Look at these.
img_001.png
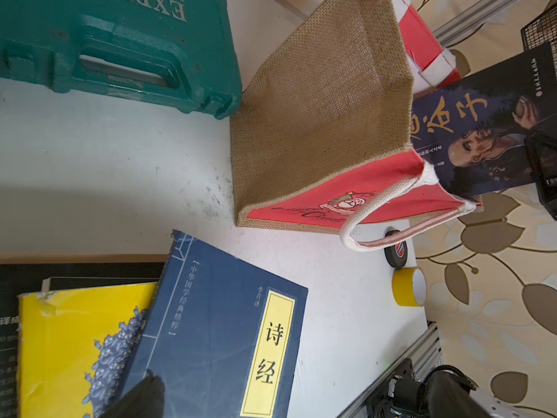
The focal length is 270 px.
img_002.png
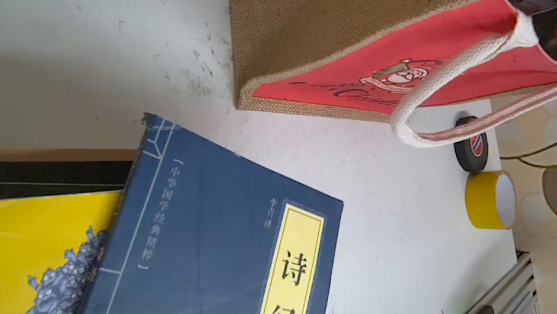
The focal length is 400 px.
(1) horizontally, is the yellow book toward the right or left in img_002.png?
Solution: left
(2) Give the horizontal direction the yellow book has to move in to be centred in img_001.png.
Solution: right
